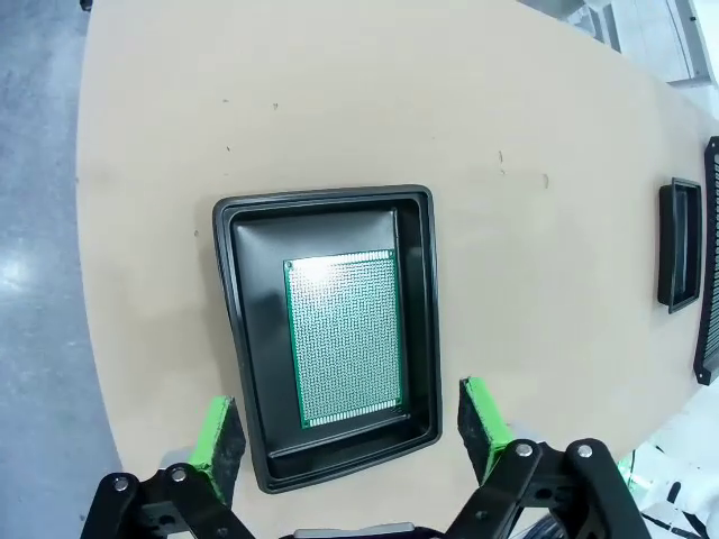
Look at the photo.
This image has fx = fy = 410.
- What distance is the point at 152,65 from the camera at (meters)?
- Roughly 0.204m from the viewpoint.
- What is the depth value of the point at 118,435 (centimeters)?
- Roughly 22.0cm.
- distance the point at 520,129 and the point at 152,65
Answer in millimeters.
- I get 295mm.
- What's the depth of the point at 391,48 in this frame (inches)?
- Estimated at 10.5in.
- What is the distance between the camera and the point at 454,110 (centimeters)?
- That's 29.4cm.
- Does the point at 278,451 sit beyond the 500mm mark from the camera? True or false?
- false
